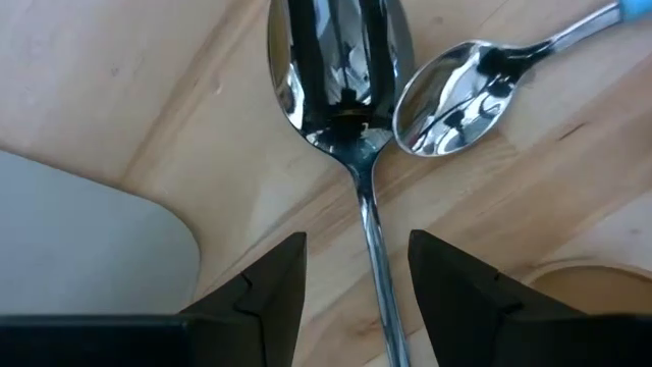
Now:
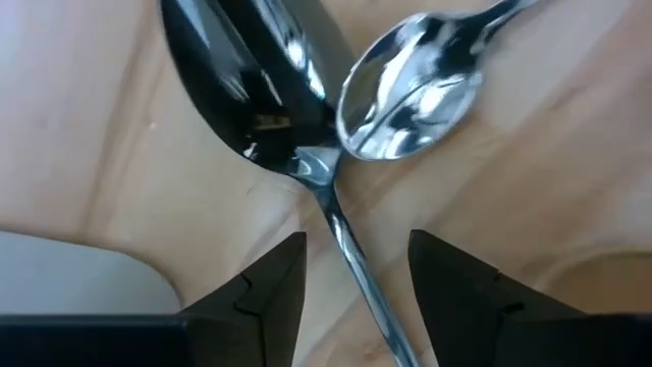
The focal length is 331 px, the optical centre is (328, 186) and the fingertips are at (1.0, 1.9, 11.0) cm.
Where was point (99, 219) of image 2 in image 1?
[141, 168]
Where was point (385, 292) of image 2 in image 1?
[392, 273]
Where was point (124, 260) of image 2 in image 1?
[156, 210]
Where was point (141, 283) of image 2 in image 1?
[167, 238]
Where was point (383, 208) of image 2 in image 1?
[404, 199]
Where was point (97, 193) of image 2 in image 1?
[146, 146]
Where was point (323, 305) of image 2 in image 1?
[330, 279]
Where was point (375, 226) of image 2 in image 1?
[394, 214]
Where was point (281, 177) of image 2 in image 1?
[322, 157]
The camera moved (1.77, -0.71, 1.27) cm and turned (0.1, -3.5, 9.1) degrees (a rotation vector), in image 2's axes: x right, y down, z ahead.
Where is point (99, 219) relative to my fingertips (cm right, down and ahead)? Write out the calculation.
Match in image 1: (141, 168)
Lens distortion: small
Without the rotation = (141, 168) rotated by (-0.1, 3.5, -9.1) degrees = (166, 196)
Shift in x = 166 - 99 = 67 px
Pixels from centre = 166 - 328 = -162 px
Depth = (focal length * move right - pixels from centre * move ahead) / shift = (331 * 1.77 - (-162) * 1.27) / 67 = (585.87 - (-205.74)) / 67 = 791.61 / 67 = 11.8 cm
Right of the camera = (x - centre x) * depth / focal length = (99 - 328) * 11.8 / 331 = -8.2 cm
Down from the camera = (y - centre y) * depth / focal length = (219 - 186) * 11.8 / 331 = 1.2 cm
From the fingertips = (right, down, depth) - fingertips = (-8.2, 1.2, 11.8) - (1.0, 1.9, 11.0) = (-9.2, -0.7, 0.8) cm
Is that point where the fingertips would close? no
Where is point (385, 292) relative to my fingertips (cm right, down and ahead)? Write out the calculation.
Match in image 1: (392, 273)
Lens distortion: small
Without the rotation = (392, 273) rotated by (-0.1, 3.5, -9.1) degrees = (426, 262)
Shift in x = 426 - 385 = 41 px
Pixels from centre = 426 - 328 = 98 px
Depth = (focal length * move right - pixels from centre * move ahead) / shift = (331 * 1.77 - 98 * 1.27) / 41 = (585.87 - 124.46) / 41 = 461.41 / 41 = 11.3 cm
Right of the camera = (x - centre x) * depth / focal length = (385 - 328) * 11.3 / 331 = 1.9 cm
Down from the camera = (y - centre y) * depth / focal length = (292 - 186) * 11.3 / 331 = 3.6 cm
From the fingertips = (right, down, depth) - fingertips = (1.9, 3.6, 11.3) - (1.0, 1.9, 11.0) = (0.9, 1.7, 0.3) cm
Is that point where the fingertips would close? maybe
